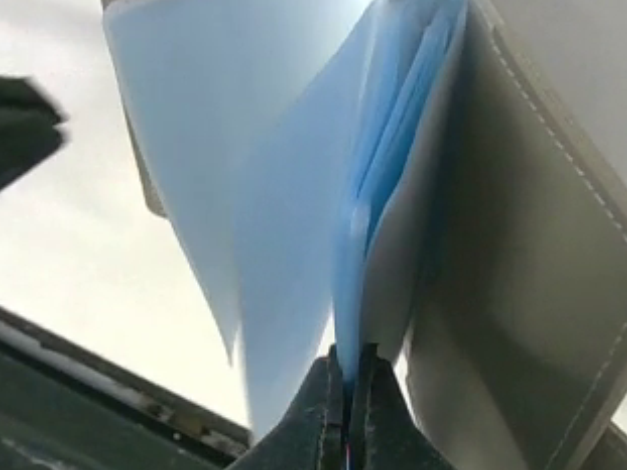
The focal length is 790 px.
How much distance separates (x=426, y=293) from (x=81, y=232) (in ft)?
0.74

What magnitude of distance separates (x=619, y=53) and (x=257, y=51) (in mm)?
97

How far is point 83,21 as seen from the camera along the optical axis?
294 millimetres

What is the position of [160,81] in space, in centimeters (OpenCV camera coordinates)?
(-3.0, -3.1, 16.3)

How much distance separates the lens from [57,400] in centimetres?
41.7

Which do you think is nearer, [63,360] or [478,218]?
[478,218]

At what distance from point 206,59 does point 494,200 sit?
0.06 m

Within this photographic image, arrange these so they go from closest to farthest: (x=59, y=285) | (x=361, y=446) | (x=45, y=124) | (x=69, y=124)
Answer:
(x=361, y=446)
(x=45, y=124)
(x=69, y=124)
(x=59, y=285)

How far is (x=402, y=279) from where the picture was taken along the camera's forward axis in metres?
0.14

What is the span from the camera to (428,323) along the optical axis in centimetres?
15.7

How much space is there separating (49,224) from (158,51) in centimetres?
21.5

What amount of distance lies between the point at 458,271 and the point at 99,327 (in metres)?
0.26

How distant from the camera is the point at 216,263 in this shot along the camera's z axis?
175mm

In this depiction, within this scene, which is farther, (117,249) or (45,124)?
(117,249)

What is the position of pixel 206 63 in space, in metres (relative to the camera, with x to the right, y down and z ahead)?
(-0.020, -0.033, 0.155)

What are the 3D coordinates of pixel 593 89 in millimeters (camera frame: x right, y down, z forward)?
(72, -37, 199)

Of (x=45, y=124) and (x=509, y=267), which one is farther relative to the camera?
(x=45, y=124)

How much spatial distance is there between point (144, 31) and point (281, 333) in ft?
0.22

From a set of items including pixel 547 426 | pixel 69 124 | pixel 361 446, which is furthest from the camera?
pixel 69 124

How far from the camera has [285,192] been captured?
0.514 ft

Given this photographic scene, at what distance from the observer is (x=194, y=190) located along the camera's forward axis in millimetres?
166

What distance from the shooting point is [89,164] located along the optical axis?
0.32 metres

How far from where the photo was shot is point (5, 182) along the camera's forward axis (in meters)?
0.20
